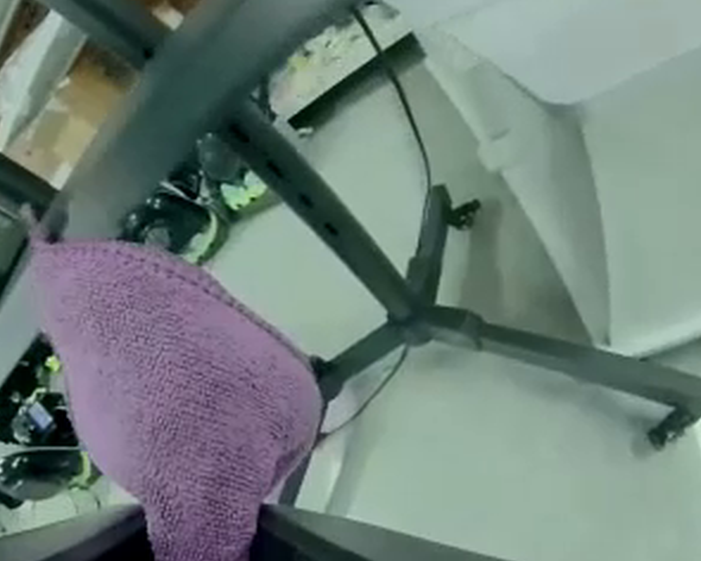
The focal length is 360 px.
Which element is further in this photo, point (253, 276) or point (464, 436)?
point (253, 276)

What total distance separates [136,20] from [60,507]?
5.786 feet

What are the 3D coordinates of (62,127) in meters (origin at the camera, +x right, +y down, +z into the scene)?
(-1.014, -0.631, 1.025)

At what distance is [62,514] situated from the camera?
3.210 ft

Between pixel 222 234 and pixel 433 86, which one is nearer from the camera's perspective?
pixel 433 86

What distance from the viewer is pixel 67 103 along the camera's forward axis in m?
0.99

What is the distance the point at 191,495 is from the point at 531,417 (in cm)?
58.6

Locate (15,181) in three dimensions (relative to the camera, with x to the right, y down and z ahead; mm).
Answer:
(-321, -115, 254)

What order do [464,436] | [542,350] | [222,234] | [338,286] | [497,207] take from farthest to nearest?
[222,234], [338,286], [497,207], [464,436], [542,350]

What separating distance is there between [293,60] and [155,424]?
1.64 meters

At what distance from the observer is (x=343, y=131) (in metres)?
1.31

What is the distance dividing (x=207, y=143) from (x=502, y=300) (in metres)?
0.99

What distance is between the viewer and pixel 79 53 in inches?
54.54

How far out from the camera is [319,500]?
61.3 centimetres

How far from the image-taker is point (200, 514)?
6.5cm

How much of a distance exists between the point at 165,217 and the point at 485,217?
1002mm

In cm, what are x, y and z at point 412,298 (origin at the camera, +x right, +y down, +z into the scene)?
(9.2, 2.6, 56.2)

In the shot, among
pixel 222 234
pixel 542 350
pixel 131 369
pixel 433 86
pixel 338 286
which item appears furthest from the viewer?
pixel 222 234

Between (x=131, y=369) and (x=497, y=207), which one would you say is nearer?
(x=131, y=369)

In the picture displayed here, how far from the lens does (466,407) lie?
1.954ft

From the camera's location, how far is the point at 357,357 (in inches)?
24.62

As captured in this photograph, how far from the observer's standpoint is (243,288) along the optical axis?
1135 mm

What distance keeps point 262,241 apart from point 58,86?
39.07 inches
